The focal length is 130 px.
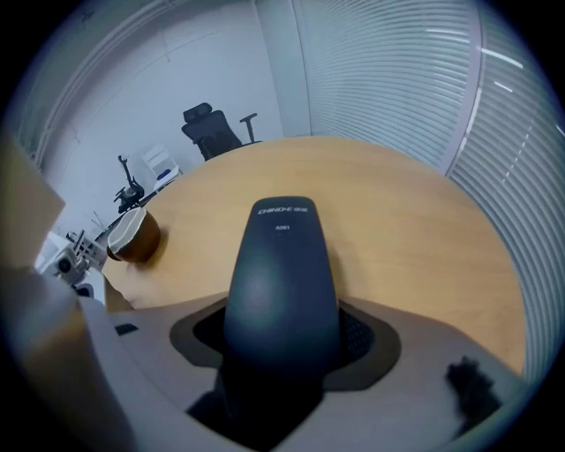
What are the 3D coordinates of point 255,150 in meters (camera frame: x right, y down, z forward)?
(-0.091, -0.235, 0.381)

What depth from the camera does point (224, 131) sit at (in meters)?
1.267

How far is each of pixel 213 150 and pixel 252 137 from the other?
455mm

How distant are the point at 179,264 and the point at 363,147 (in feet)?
1.659

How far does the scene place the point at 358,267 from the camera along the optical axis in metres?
0.139

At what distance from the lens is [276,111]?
167.2 cm

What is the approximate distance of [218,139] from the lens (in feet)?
4.139

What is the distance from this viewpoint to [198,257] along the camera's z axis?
17.5 cm

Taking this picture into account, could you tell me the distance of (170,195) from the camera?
1.024 feet

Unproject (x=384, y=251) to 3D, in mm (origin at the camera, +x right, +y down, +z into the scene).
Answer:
(126, 32, 144)

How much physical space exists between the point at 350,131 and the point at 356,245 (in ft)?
2.587

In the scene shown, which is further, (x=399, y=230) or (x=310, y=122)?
(x=310, y=122)

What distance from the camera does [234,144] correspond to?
138.2 centimetres

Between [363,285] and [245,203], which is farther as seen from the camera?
[245,203]

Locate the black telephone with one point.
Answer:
(280, 283)

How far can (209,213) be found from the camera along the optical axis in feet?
0.749

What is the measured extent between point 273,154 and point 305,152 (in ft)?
0.284

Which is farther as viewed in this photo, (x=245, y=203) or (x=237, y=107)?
(x=237, y=107)
